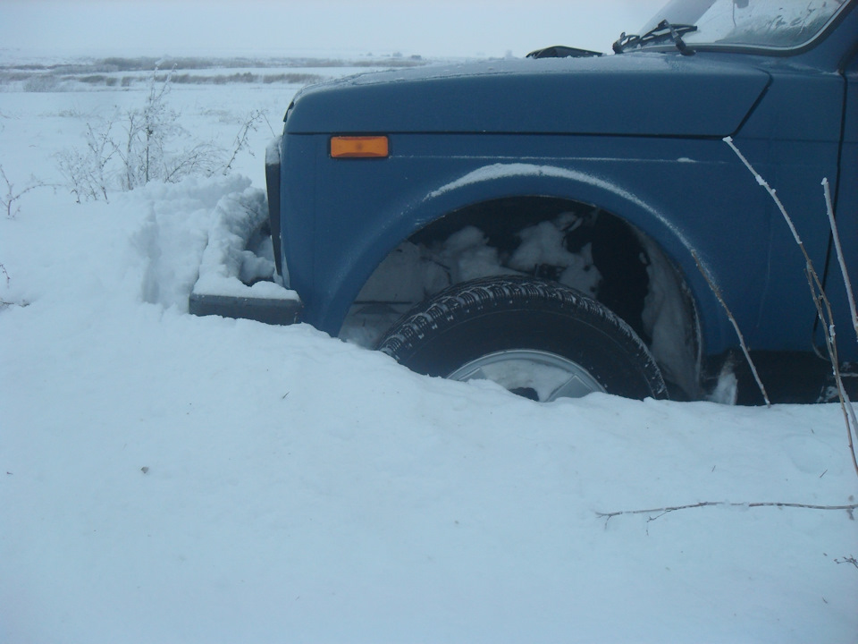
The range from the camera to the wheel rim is 1.60m.
